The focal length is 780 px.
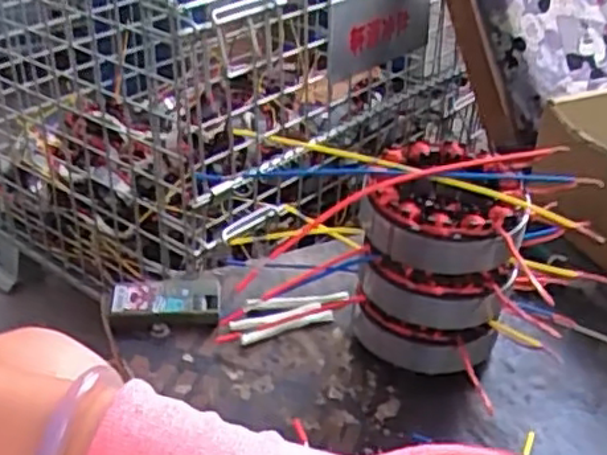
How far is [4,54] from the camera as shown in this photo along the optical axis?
3.987 ft

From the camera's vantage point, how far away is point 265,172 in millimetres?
1110

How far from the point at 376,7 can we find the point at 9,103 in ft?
1.983

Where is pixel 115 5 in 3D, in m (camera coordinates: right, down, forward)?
(-0.343, -0.404, 1.425)

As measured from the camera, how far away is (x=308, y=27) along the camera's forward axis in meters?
1.675

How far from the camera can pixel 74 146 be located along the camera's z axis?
48.08 inches

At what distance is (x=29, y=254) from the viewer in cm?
133.8

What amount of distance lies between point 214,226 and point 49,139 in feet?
1.243

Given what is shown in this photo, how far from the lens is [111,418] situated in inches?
11.66

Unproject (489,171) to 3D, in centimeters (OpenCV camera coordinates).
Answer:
(10.0, -3.0, 41.8)

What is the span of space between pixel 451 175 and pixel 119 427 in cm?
21.6

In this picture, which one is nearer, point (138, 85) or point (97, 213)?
point (97, 213)

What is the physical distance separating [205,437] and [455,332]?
178 mm

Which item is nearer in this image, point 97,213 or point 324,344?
point 324,344

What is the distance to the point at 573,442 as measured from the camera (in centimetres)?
41.8

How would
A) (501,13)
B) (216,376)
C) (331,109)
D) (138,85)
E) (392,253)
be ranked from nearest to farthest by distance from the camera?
(392,253) < (216,376) < (501,13) < (331,109) < (138,85)

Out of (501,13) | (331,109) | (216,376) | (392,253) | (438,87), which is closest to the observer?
(392,253)

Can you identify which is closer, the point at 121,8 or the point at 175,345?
the point at 175,345

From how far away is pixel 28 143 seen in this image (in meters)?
1.282

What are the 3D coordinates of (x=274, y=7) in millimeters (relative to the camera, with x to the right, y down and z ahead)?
(-36, -274, 973)

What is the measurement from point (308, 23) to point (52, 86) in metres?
0.610

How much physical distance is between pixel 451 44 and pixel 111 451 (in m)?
1.119

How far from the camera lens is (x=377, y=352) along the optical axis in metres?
0.456
